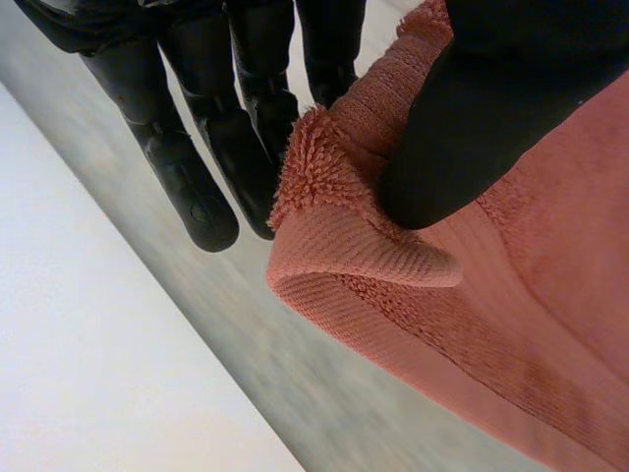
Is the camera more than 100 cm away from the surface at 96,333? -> No
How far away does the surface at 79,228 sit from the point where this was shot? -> 62.7 cm
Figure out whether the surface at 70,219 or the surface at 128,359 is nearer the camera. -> The surface at 128,359
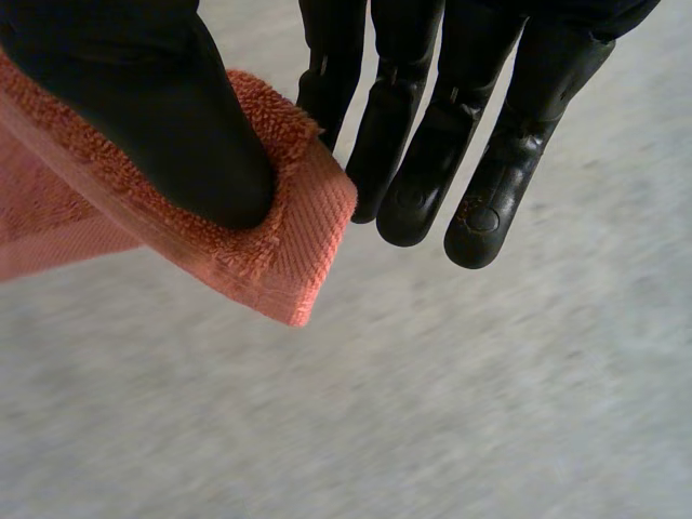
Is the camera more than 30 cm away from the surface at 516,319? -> Yes
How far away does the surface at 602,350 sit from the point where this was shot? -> 69.6 cm
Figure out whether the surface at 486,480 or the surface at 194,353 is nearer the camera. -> The surface at 194,353
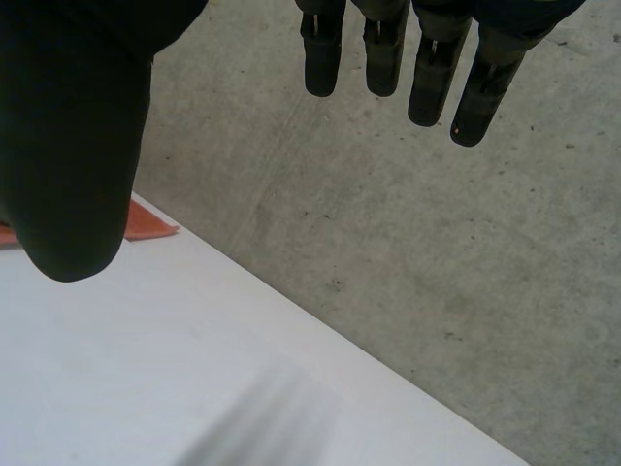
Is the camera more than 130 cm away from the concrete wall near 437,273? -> No
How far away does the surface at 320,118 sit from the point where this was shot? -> 66.7 cm
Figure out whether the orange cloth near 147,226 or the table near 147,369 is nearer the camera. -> The table
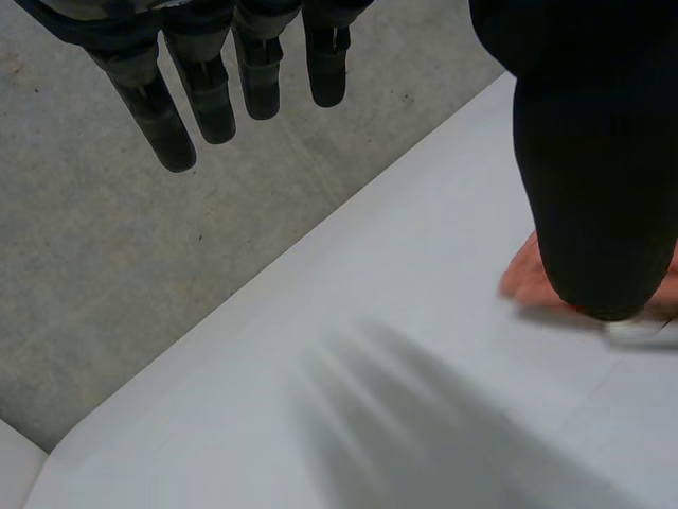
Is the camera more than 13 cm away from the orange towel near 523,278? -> Yes
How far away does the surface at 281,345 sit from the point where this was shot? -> 39.2 cm
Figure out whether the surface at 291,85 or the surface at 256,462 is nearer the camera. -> The surface at 256,462
